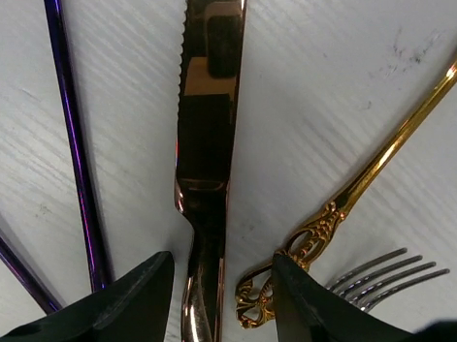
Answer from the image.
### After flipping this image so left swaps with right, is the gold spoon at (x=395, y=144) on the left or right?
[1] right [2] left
[2]

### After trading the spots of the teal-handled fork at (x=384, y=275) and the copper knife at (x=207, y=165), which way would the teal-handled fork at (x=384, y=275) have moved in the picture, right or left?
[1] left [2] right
[1]

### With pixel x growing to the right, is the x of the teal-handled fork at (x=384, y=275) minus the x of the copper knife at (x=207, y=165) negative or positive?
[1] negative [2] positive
[2]

